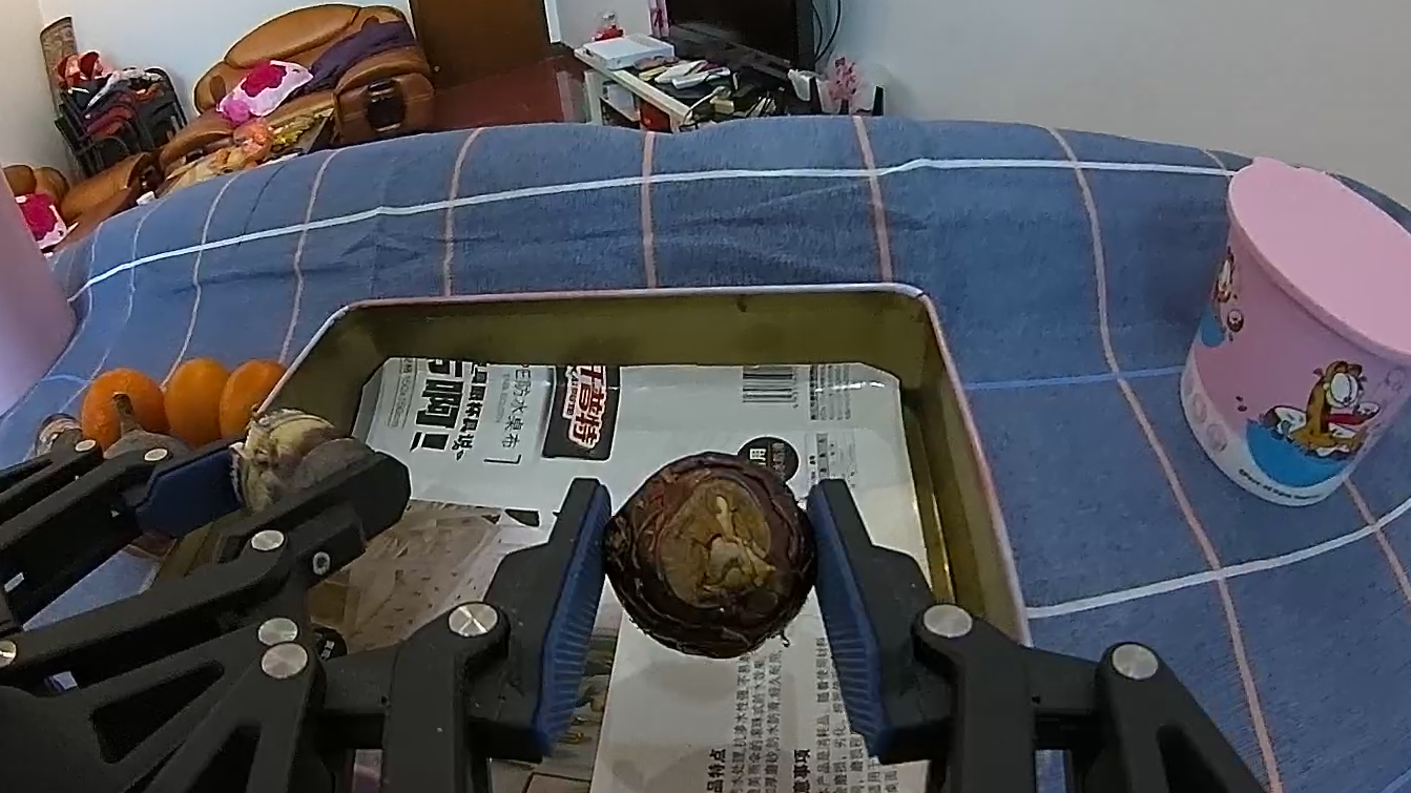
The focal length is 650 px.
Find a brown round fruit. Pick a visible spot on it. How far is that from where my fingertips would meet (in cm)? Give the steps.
Where the fingertips would meet: at (707, 508), depth ≈ 12.9 cm
Brown round fruit: at (709, 570), depth ≈ 10.0 cm
Forward = object depth - fingertip depth = 10.0 - 12.9 = -2.9 cm
Right of the fingertips ≈ 0.0 cm
Down from the fingertips ≈ 0.3 cm
Total distance = √(forward² + right² + down²) = √((-2.9)² + 0.0² + 0.3²) = 2.9 cm
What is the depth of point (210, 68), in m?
2.789
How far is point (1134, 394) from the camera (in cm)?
20.0
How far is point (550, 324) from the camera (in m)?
0.209
